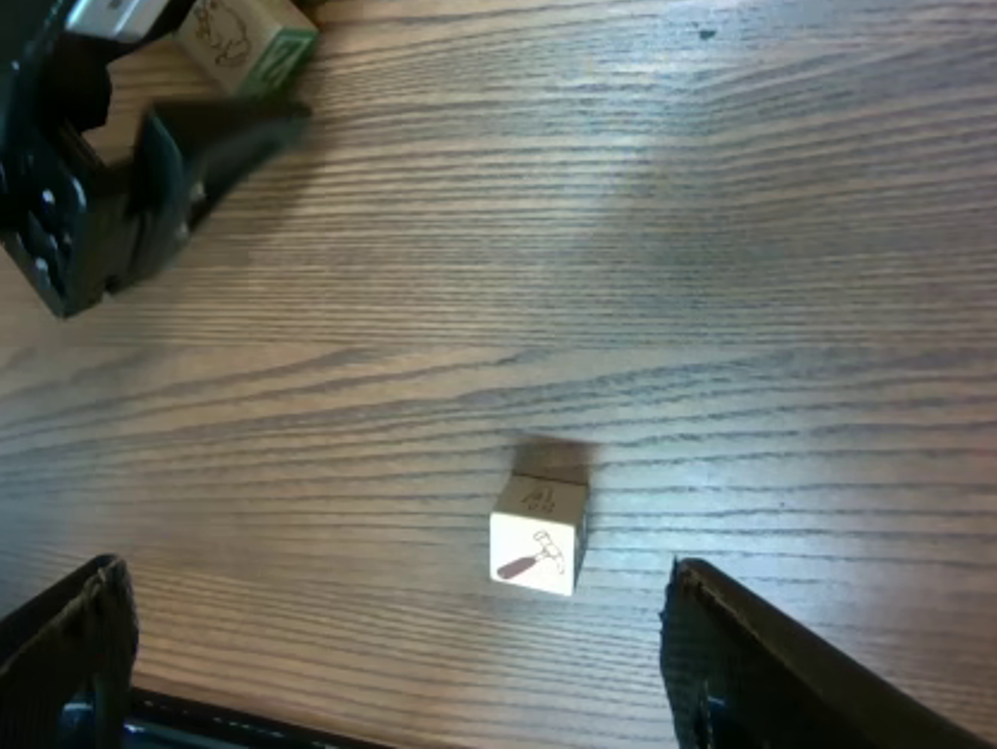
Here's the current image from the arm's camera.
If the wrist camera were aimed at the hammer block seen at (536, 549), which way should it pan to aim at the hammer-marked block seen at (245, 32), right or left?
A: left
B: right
A: left

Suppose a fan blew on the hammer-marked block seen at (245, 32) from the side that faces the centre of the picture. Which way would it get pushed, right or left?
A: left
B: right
A: left

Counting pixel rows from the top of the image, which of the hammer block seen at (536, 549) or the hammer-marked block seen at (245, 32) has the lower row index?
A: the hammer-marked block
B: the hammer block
A: the hammer-marked block

